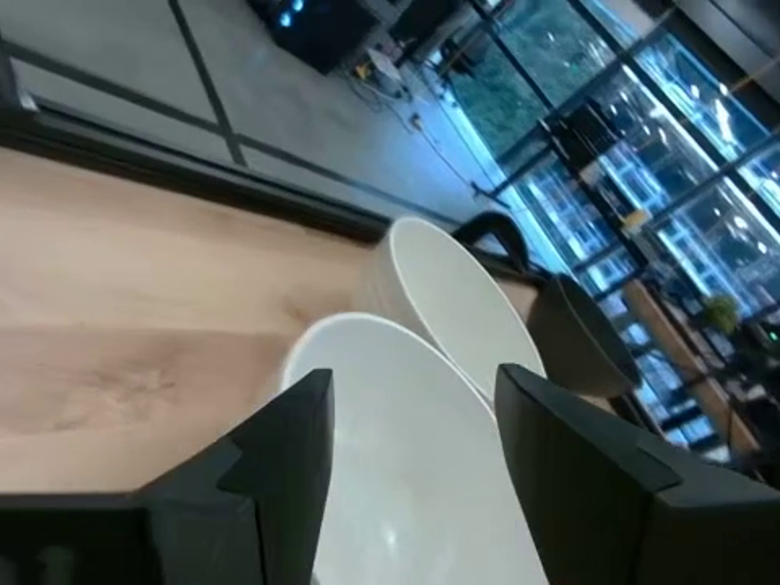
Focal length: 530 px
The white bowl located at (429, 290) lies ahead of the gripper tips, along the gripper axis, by 26.5cm.
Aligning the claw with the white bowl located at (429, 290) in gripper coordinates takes 3.7cm right and 7.0cm down.
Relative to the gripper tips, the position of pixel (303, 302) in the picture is higher.
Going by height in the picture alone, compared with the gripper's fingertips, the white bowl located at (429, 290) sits higher.
